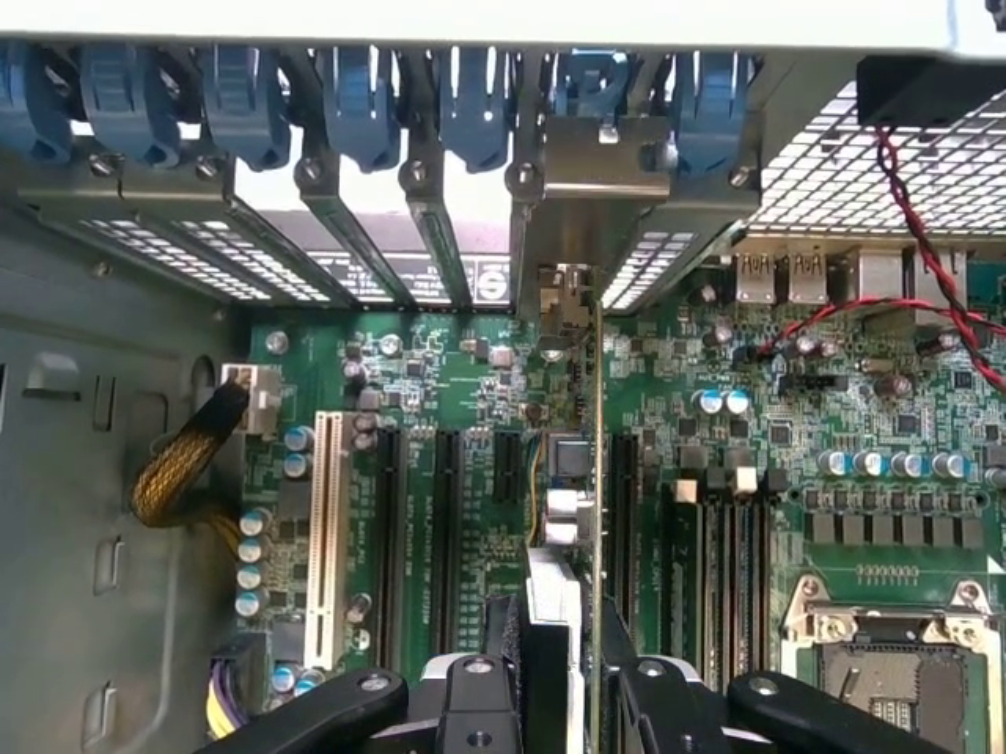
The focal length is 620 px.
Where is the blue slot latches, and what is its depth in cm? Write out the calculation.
Pixel: (363, 110)
Edge pixels: (325, 113), (392, 105)
Size in pixels = √((392 − 325)² + (113 − 105)²) = 67 px
Actual size ≈ 1.1 cm
Distance from the camera = focal length × actual size / size in pixels = 620 × 1.1 / 67 = 10.2 cm
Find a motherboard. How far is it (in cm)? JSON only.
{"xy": [458, 379], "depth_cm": 22.6}
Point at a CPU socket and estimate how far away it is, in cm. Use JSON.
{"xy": [888, 668], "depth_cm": 21.3}
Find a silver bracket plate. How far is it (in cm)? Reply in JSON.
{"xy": [585, 175], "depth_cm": 11.5}
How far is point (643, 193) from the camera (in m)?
0.115
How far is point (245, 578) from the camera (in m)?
0.212
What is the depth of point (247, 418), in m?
0.201
